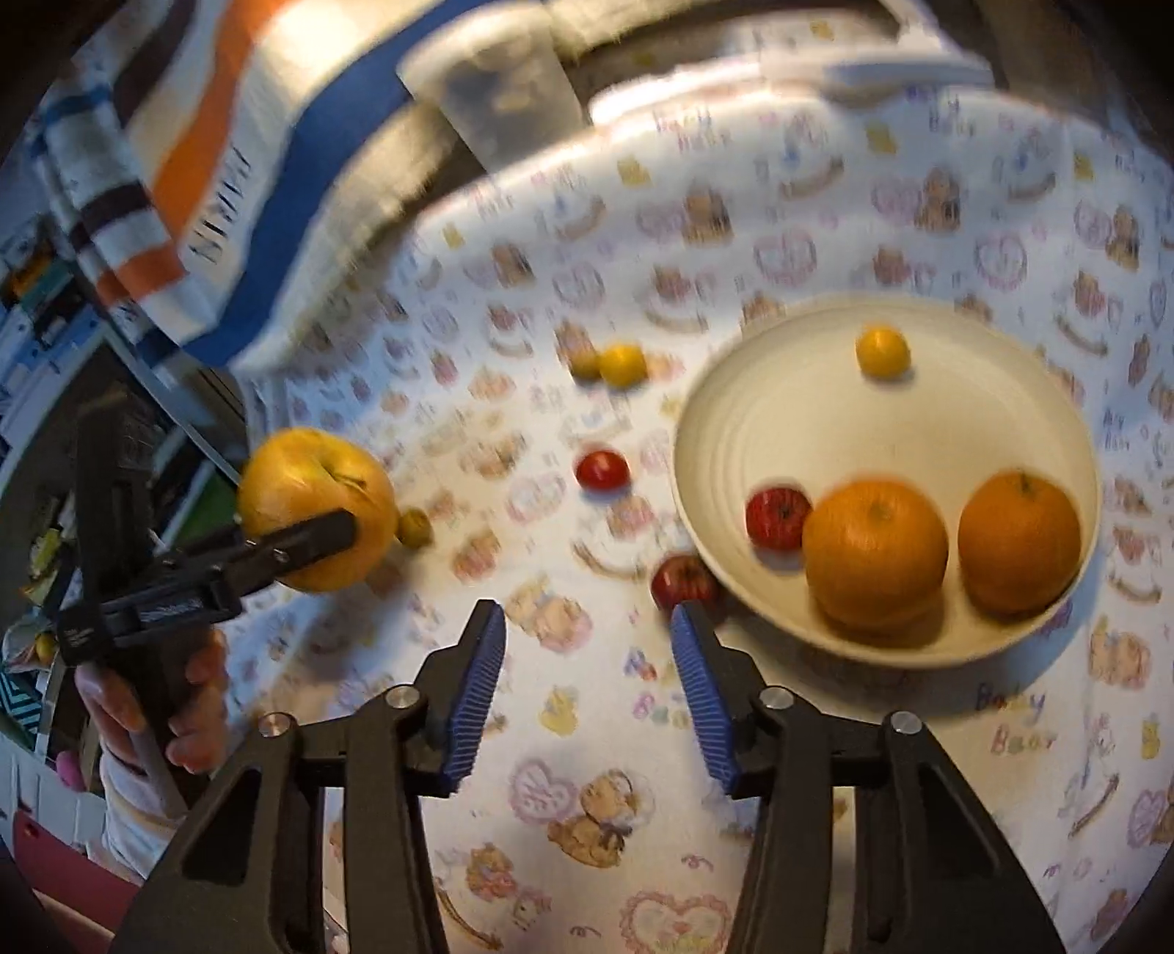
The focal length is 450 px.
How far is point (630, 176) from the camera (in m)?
0.195
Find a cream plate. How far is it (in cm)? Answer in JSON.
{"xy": [784, 405], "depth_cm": 20.3}
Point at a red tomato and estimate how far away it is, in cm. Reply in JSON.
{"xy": [776, 511], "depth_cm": 14.9}
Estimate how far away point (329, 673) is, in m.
0.222
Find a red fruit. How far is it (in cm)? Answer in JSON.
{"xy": [682, 577], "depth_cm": 15.4}
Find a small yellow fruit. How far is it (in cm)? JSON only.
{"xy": [882, 349], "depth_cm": 17.5}
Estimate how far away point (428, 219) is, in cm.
25.7
